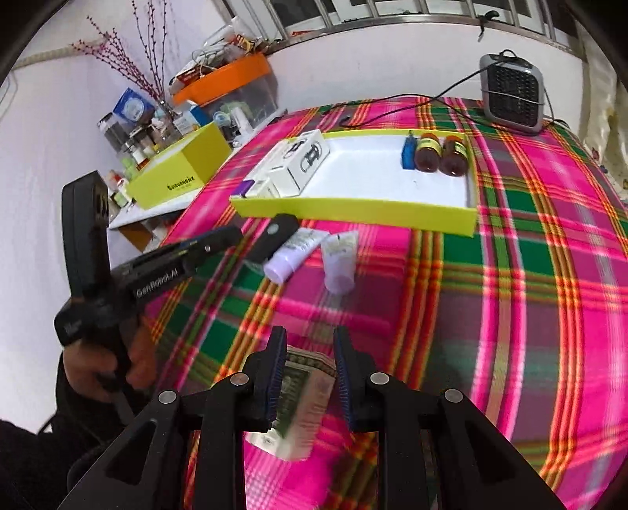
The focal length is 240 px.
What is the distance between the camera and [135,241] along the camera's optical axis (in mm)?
882

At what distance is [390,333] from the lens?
164 mm

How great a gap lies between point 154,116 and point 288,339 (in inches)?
40.90

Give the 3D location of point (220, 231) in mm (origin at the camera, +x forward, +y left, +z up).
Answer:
(201, 80, 33)

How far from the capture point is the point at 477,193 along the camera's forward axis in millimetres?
163

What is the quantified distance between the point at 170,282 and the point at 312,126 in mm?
447

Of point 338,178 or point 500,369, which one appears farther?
point 338,178

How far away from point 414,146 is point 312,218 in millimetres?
155

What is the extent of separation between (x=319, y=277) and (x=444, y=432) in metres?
0.170

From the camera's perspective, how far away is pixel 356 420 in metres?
0.066

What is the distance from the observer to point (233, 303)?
0.762 feet

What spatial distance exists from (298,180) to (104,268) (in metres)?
0.230

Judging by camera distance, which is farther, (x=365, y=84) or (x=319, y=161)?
(x=365, y=84)

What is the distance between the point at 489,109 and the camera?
25.8 cm

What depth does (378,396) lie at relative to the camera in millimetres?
72

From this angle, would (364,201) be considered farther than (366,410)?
Yes

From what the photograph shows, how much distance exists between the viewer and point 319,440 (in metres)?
0.133

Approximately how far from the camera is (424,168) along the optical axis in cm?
23.9

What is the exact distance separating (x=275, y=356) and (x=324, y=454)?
95 mm

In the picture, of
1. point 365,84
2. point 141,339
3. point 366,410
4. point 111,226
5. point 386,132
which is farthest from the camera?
point 111,226

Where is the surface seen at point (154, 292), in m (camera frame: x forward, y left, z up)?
(0.131, 0.100, -0.014)

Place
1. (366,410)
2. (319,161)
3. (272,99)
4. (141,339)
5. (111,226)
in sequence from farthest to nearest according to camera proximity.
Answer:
1. (111,226)
2. (272,99)
3. (319,161)
4. (141,339)
5. (366,410)

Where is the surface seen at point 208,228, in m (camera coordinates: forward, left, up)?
(0.335, 0.155, 0.061)
